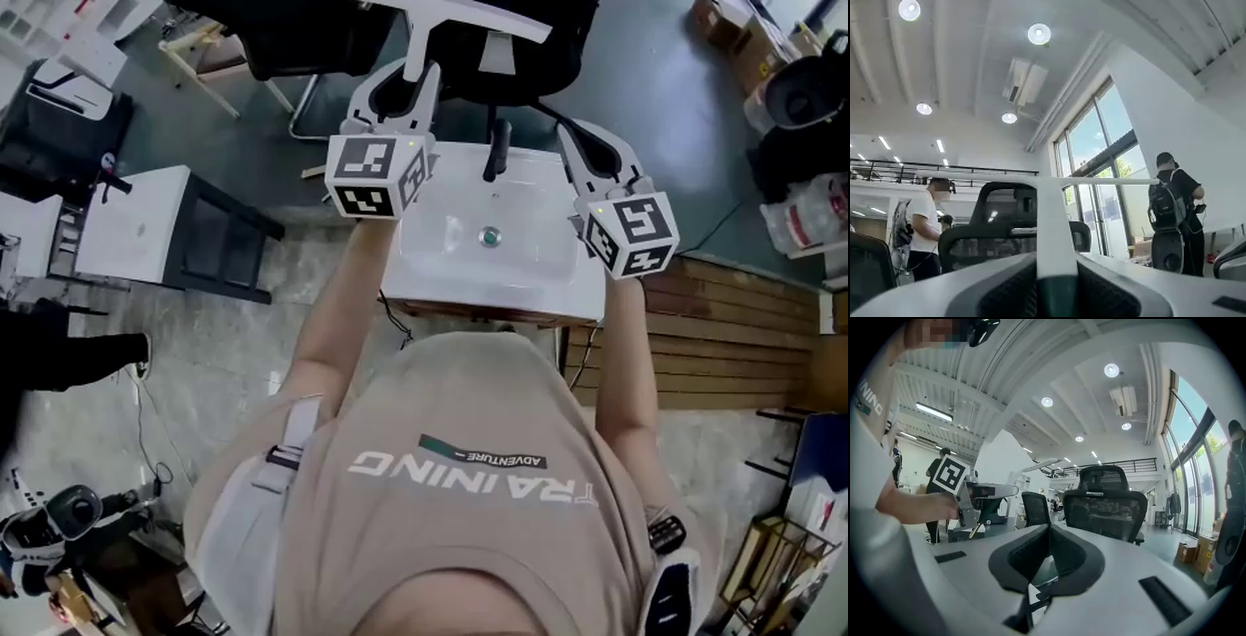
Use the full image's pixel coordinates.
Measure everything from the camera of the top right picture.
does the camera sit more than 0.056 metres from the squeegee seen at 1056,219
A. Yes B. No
A
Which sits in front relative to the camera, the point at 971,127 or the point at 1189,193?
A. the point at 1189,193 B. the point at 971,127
A
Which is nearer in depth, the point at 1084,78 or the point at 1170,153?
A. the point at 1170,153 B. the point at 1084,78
A
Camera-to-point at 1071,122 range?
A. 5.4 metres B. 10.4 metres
A
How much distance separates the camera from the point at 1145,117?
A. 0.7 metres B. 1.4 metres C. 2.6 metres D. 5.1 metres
C
